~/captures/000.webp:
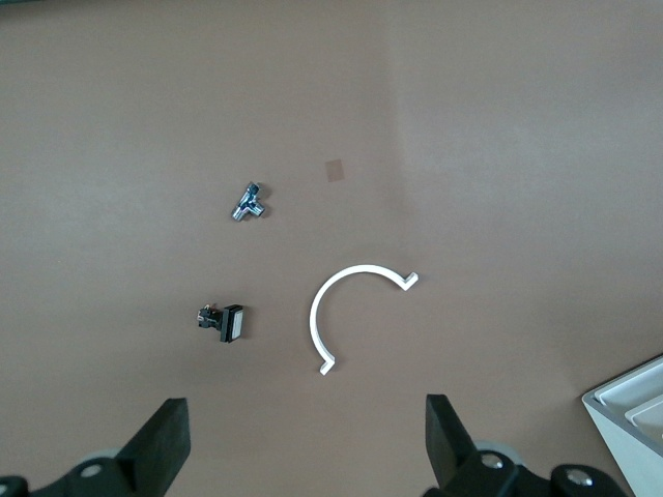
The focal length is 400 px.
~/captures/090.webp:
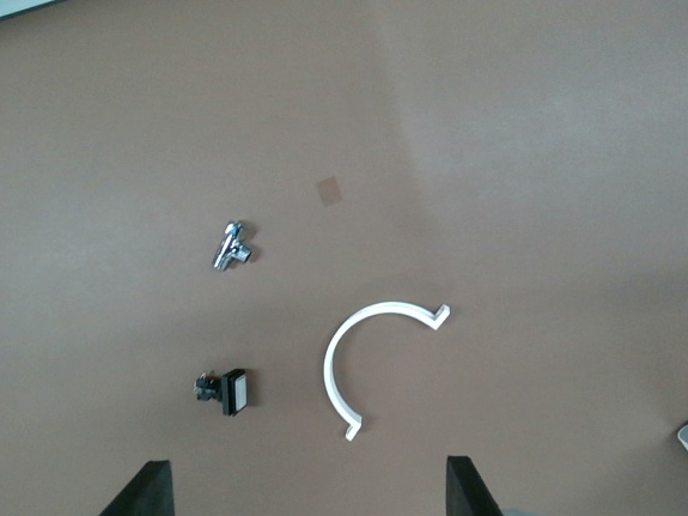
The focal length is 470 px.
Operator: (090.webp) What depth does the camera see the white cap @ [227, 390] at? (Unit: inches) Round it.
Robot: 22
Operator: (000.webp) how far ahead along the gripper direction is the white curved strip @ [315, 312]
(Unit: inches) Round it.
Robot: 16
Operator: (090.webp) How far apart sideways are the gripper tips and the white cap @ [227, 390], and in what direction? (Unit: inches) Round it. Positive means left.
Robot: 5
